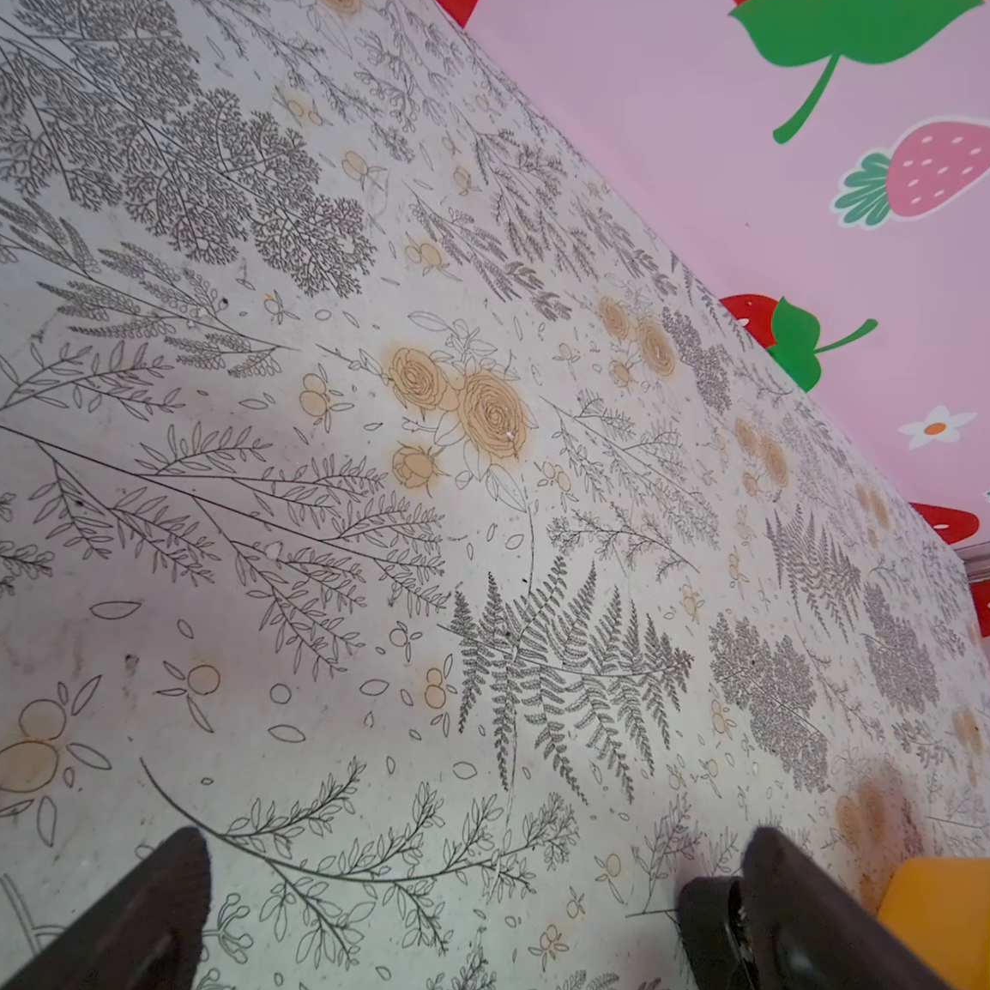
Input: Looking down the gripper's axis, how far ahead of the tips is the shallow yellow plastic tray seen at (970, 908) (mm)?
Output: Roughly 130 mm ahead of the tips.
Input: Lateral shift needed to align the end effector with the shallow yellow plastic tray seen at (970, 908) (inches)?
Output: 10.7 in to the right.
